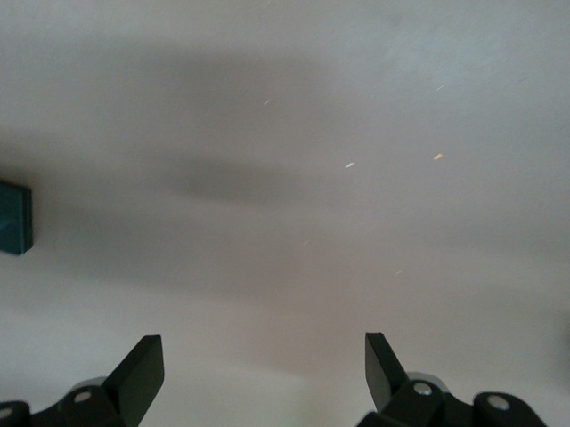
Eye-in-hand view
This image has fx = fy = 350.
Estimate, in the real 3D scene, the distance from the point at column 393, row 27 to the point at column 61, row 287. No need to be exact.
18 inches.
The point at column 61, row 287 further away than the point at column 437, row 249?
Yes.
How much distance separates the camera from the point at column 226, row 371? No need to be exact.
18 inches.
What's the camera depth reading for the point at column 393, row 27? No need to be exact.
11 inches.
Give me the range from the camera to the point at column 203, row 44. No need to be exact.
12 inches.
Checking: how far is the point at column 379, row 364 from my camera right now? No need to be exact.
5 inches.
